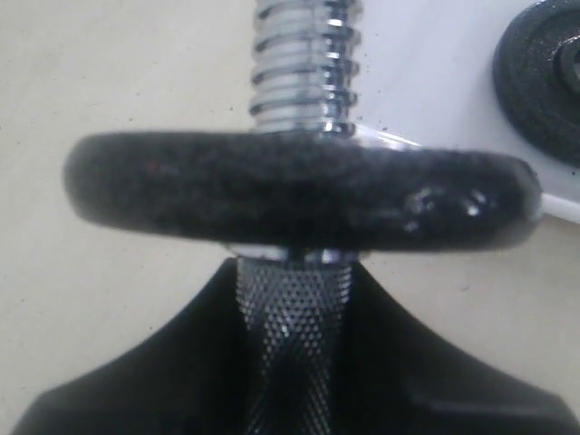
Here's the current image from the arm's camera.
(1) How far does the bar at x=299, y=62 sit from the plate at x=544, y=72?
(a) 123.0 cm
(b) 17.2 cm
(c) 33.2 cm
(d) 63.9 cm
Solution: b
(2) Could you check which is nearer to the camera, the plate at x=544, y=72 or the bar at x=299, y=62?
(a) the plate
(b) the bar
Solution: b
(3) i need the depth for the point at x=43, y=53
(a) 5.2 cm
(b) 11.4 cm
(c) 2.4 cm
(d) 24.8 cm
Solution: d
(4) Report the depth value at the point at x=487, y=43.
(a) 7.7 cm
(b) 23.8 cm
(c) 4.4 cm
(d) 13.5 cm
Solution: b
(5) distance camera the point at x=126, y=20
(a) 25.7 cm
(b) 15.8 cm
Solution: a
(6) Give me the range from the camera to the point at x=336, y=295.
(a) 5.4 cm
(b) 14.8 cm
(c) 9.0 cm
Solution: c
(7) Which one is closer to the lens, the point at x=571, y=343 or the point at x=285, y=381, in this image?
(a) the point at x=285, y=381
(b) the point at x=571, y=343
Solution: a
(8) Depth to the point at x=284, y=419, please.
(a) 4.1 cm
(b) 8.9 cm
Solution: b
